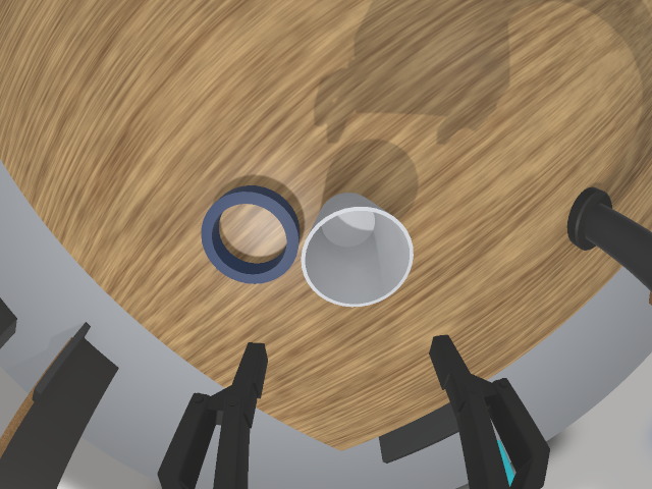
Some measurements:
Relative to the claw's center line in the wrist camera, how far up or down is the spot at 231,16? Report lengths in inches. -> 8.2 inches up.
left or right of the jaws: the roll of tape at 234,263 -> Left.
To line the hand up with the spot at 217,369, how far left or right, and how far up or down? Report lengths in inches. -> 6.8 inches to the left and 9.2 inches down.
Needed: the hand-frame displacement taking the fingertips to the spot at 57,98. Report lengths in inches. -> 13.2 inches to the left, 6.8 inches up and 6.9 inches forward.
Tell me whether the cup is left or right of the end effector. -> Right.
Along the line the hand is pointing, how far ahead of the fingertips does the spot at 231,16 lie? Report lengths in inches. -> 7.0 inches.
Forward distance along the approach axis, fingertips to the roll of tape? Report lengths in inches. -> 6.6 inches.
If you want to line up with the spot at 231,16, is it a left or a right move? -> Left.
